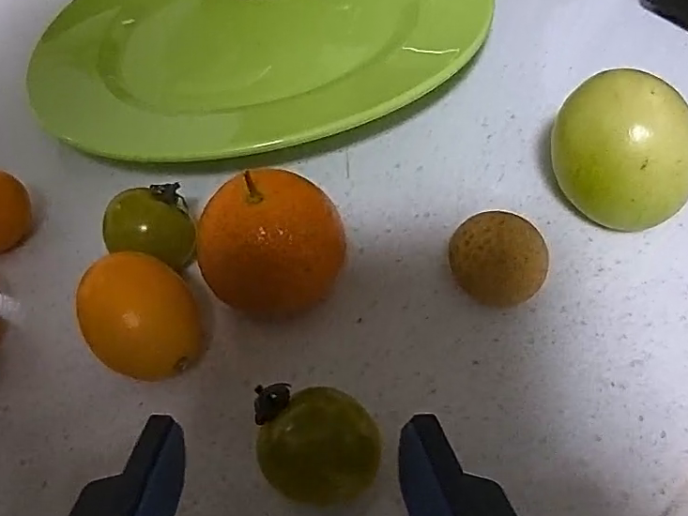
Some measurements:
The estimated distance from the longan at (x=499, y=257) to the pale green fruit at (x=626, y=149) is 5 centimetres.
In reality, the small dark-green tomato at (x=318, y=447) is 3 centimetres wide.
In terms of distance to the camera, between the small dark-green tomato at (x=318, y=447) and the longan at (x=499, y=257) the larger belongs to the longan.
